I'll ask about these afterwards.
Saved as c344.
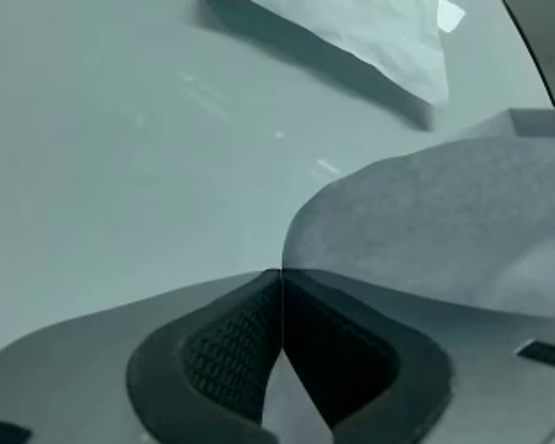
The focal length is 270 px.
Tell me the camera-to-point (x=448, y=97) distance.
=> That's 0.201m.
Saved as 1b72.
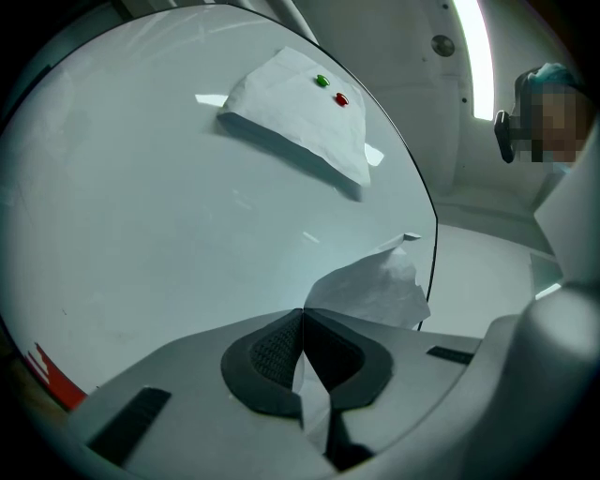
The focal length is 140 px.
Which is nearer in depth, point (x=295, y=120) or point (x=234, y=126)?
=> Point (x=234, y=126) is nearer the lens.
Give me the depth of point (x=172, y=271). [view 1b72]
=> Looks like 0.079m.
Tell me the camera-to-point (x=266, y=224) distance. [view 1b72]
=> I'd say 0.120m.
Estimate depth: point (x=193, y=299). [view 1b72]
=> Close to 0.085m.
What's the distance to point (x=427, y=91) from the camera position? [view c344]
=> I'd say 0.174m.
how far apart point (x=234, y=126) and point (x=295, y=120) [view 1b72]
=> My estimate is 0.068m.
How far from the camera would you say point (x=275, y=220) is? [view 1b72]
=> 0.124m.
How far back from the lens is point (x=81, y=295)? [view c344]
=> Estimated at 0.110m.
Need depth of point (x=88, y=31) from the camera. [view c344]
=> It's about 0.090m away.
